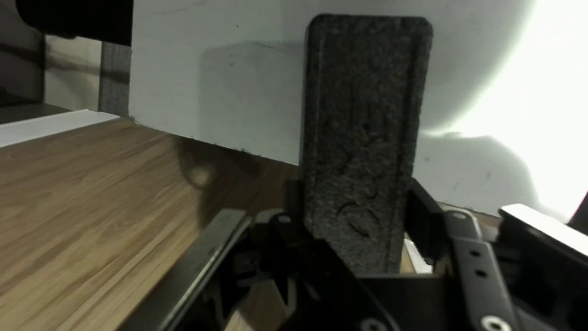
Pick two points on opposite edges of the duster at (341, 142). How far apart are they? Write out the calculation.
Actual size ≈ 5.2 cm
Edges: (300, 140), (416, 146)
Size in the image = √((416 − 300)² + (146 − 140)²) = 116 px
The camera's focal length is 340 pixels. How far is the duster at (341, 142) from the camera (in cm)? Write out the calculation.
Distance from the camera = focal length × actual size ÷ size in the image = 340 × 5.2 ÷ 116 = 15.2 cm
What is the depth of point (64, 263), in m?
0.522
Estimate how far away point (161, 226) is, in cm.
68.1
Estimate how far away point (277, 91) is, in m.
0.222
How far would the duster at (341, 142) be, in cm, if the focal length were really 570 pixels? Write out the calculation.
Distance from the camera = focal length × actual size ÷ size in the image = 570 × 5.2 ÷ 116 = 25.6 cm
